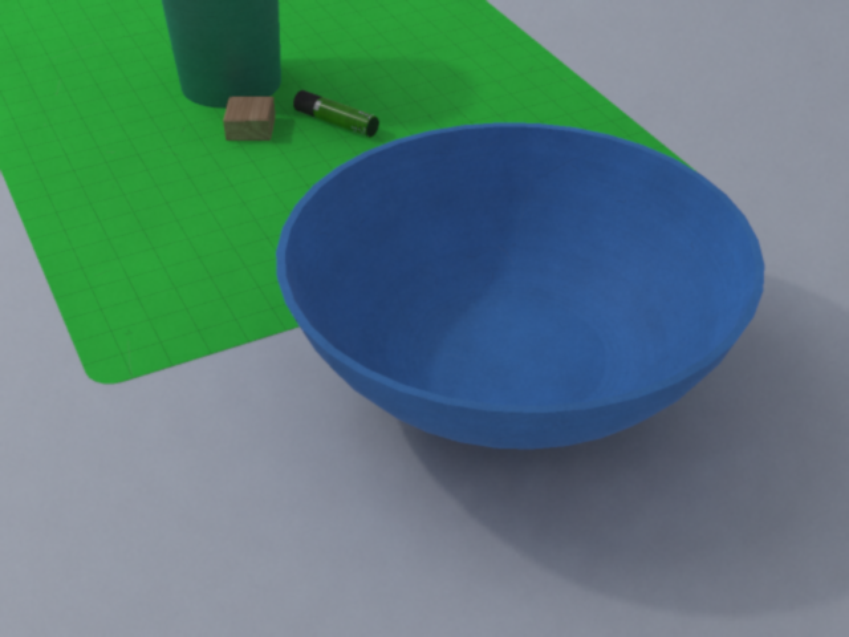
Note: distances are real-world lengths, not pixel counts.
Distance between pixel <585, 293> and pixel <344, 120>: 16.3 cm
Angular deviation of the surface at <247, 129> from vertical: 0 degrees
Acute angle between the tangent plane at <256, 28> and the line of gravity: 3 degrees
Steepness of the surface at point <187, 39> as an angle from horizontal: 86 degrees
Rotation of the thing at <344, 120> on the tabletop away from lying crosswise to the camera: 36 degrees
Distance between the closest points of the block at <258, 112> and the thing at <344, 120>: 0.9 cm
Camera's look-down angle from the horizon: 39 degrees
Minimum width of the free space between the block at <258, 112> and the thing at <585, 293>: 11.4 cm
